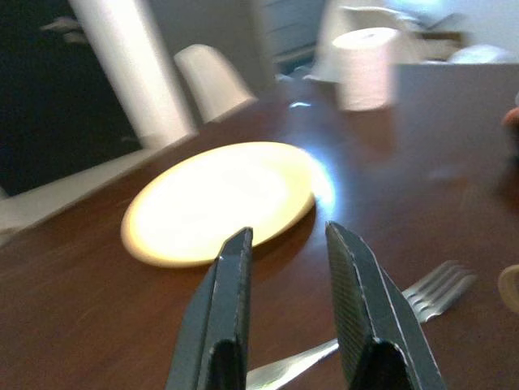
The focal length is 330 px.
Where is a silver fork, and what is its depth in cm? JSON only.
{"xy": [431, 296], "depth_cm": 21.1}
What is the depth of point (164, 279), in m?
0.285
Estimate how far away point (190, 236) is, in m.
0.324
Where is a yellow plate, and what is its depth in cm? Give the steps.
Pixel: (255, 184)
Edges: (121, 238), (311, 168)
Apparent size = √((311 − 121)² + (238 − 168)²) = 202 px
Physical size ≈ 21.5 cm
Distance from the camera = focal length × physical size / apparent size = 330 × 21.5 / 202 = 35.1 cm
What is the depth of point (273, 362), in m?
0.204
